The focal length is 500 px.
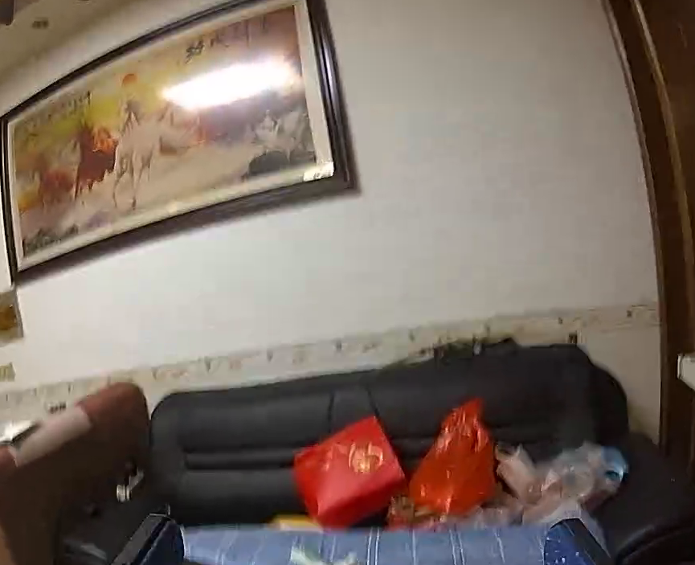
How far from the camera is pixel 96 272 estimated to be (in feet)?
7.03

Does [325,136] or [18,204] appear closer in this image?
[325,136]

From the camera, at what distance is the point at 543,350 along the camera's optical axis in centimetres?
169.5

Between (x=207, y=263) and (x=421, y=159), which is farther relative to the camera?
(x=207, y=263)

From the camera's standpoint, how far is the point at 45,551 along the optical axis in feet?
4.29

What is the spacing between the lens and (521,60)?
1735mm

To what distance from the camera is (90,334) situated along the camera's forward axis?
2.18 m

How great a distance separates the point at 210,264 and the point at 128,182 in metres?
0.57

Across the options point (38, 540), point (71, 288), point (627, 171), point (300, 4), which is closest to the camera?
point (38, 540)

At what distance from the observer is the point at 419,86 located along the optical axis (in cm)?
181.7

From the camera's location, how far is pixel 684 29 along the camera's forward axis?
3.757ft

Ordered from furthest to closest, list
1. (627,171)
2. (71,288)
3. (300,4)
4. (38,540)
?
(71,288), (300,4), (627,171), (38,540)

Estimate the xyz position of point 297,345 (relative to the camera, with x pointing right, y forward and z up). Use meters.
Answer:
(-0.203, 1.988, -0.256)

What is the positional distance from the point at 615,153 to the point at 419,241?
872 millimetres

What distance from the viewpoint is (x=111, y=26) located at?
6.726ft

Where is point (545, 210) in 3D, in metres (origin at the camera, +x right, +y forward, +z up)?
(0.744, 1.773, 0.297)

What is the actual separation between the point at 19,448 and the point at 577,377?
1951 millimetres

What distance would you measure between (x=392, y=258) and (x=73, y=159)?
5.303ft

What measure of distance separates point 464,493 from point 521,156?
125.0cm

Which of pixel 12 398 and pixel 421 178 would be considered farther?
pixel 12 398

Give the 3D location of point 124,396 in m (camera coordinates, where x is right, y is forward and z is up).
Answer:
(-0.995, 1.985, -0.467)

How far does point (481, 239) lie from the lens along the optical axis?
5.998ft

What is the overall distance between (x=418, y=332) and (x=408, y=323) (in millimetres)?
51
